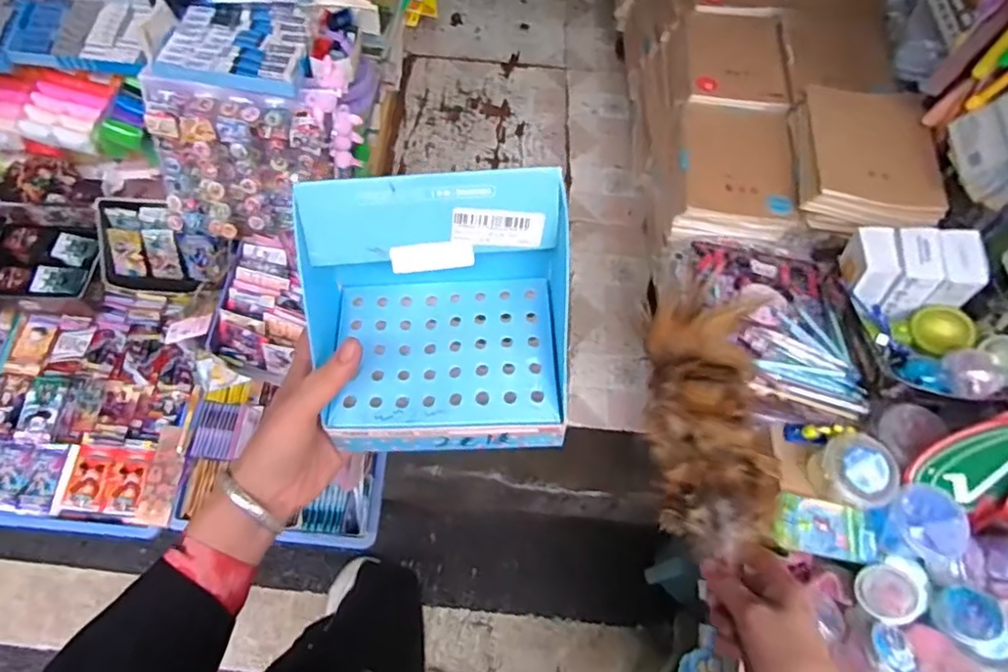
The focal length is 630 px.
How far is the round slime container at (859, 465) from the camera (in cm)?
86.1
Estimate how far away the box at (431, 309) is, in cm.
39.1
